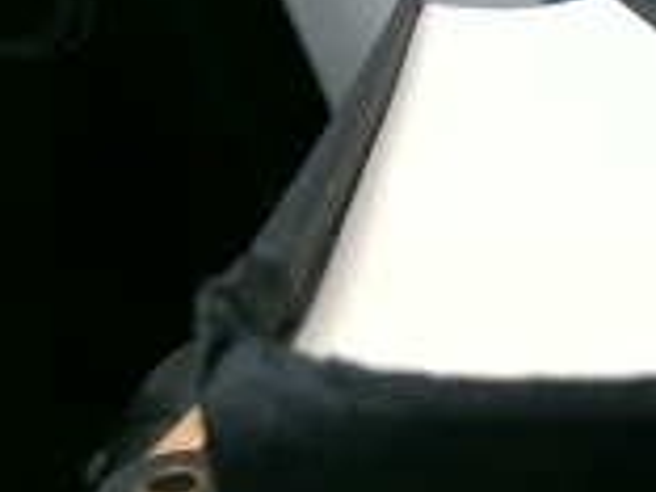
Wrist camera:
**Question:** I'd like to know the distance between point 39,128 and point 69,414. [metres] Roughly is fine. Just the number.
**Answer:** 0.5

**Question:** I'd like to know the distance between point 237,124 and point 60,435. [metres] Roughly is fine. Just the number.
**Answer:** 0.7

**Question:** I'd like to know the distance between point 48,313 and point 258,18. [metres] Roughly is fine. Just the number.
**Answer:** 0.6

**Question:** I want to know how far point 18,39 is from the camera. [metres] Roughly is fine. Just the number.
**Answer:** 1.7

**Question:** Estimate the distance between the camera and point 60,435. [metres] Roughly is fine. Just the number.
**Answer:** 1.8

**Question:** Estimate the distance between the camera and point 237,124. [metres] Roughly is fine. Just the number.
**Answer:** 1.7

**Question:** what depth is point 48,313 at
[metres] Roughly is fine. Just the number.
**Answer:** 1.7

